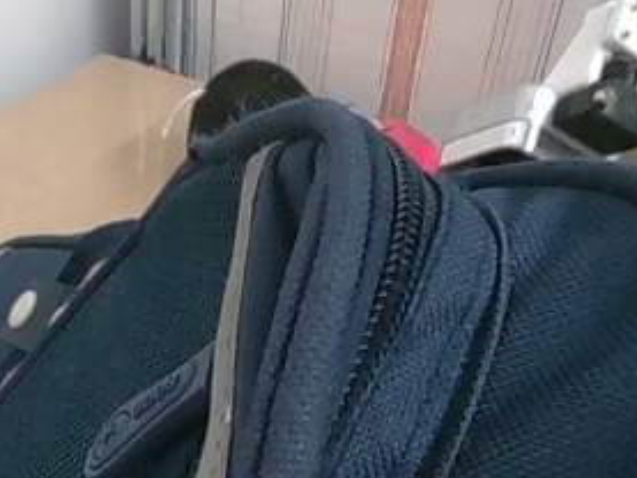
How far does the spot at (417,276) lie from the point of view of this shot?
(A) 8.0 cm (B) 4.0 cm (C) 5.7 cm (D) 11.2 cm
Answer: (D) 11.2 cm
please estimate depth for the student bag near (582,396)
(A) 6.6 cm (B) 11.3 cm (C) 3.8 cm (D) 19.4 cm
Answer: (B) 11.3 cm
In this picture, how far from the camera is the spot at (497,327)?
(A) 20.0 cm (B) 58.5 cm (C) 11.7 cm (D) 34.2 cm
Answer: (C) 11.7 cm
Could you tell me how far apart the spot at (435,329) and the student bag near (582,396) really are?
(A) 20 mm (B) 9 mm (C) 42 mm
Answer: (A) 20 mm
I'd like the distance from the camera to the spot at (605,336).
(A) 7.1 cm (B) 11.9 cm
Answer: (B) 11.9 cm
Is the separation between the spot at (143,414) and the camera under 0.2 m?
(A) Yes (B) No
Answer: (A) Yes
